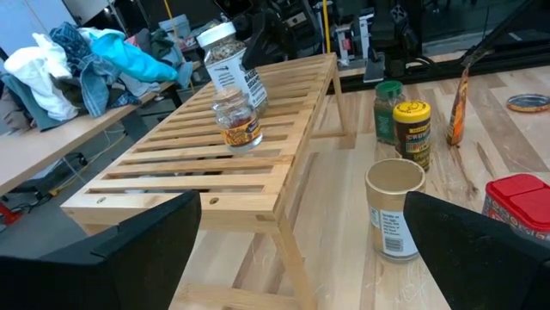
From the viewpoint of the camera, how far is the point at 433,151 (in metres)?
0.46

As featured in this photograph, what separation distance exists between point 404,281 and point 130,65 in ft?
4.17

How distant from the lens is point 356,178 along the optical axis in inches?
19.71

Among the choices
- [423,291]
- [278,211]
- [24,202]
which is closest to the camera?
[278,211]

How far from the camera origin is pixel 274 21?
1.199ft

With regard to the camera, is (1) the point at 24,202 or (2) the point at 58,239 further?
(1) the point at 24,202

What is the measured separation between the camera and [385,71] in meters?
0.72

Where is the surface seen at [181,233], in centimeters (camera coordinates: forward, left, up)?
(8.6, 3.0, -2.4)

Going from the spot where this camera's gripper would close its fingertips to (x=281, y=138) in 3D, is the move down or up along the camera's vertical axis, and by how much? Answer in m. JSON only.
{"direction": "up", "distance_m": 0.040}

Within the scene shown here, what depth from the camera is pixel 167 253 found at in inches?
3.06

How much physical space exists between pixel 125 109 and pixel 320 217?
3.334ft

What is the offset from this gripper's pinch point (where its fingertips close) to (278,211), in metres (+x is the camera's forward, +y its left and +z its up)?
(0.111, 0.009, -0.023)

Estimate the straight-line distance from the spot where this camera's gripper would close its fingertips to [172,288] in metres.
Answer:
0.05

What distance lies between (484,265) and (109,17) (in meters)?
4.05

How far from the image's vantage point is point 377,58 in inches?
28.61

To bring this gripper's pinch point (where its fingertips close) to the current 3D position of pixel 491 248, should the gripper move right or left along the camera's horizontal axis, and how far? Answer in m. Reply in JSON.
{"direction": "right", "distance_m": 0.044}

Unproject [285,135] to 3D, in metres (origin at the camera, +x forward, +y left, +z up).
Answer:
(0.303, -0.009, 0.024)

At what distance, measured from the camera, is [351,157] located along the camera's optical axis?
22.00 inches

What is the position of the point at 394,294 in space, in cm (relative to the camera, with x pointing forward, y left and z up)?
(31.3, -13.4, -15.4)

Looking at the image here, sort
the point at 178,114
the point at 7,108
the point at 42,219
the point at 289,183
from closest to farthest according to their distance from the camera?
1. the point at 289,183
2. the point at 178,114
3. the point at 7,108
4. the point at 42,219

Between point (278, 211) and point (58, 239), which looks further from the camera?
point (58, 239)

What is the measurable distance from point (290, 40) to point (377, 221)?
256 millimetres

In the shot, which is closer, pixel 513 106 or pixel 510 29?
pixel 513 106

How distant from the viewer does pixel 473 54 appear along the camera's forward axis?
24.16 inches

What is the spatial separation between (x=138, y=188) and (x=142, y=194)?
0.02m

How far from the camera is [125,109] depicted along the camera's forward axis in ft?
3.70

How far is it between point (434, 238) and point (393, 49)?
27.11 inches
